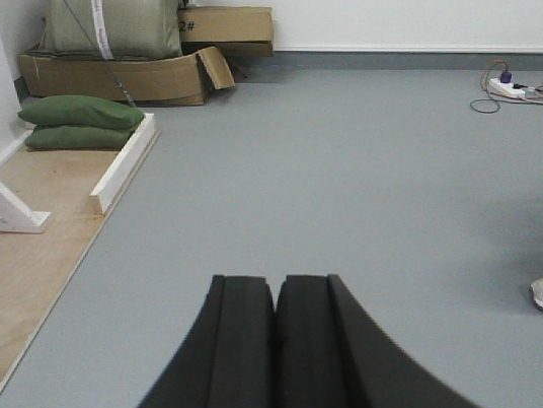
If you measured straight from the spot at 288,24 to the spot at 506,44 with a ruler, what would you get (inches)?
My estimate is 47.5 inches.
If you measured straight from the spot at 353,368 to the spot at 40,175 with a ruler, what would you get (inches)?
My estimate is 80.2 inches.
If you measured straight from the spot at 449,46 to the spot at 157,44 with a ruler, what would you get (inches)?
My estimate is 62.9 inches.
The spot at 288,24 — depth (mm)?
It's about 2774 millimeters away.
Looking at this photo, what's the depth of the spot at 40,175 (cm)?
That's 192.2 centimeters.
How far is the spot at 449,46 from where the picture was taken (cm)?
277.0 centimeters from the camera.
